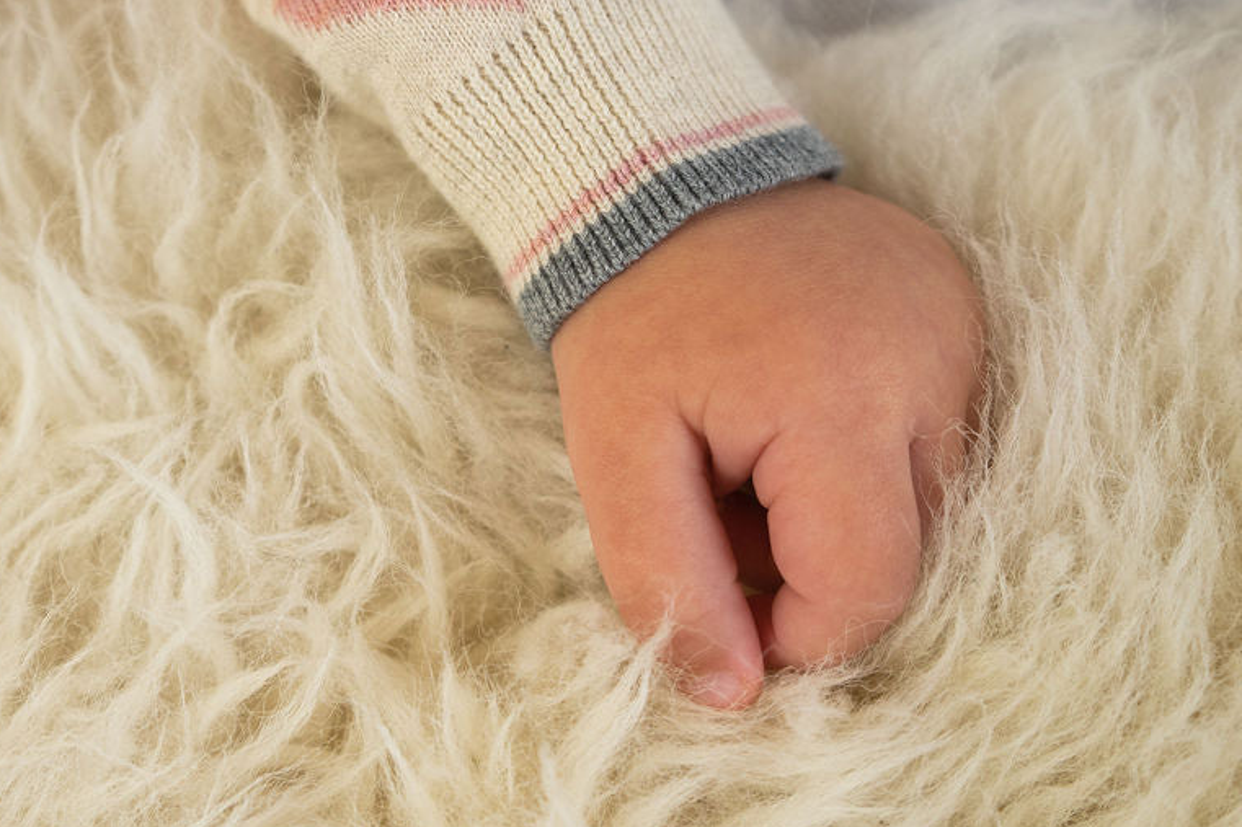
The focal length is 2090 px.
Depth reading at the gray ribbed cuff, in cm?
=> I'd say 29.5 cm.
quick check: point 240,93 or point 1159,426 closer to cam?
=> That's point 1159,426.
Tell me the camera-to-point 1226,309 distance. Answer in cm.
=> Around 29.1 cm.
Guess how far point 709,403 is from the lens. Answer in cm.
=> Maybe 28.5 cm.
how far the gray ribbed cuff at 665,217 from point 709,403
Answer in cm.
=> Estimated: 2.8 cm.
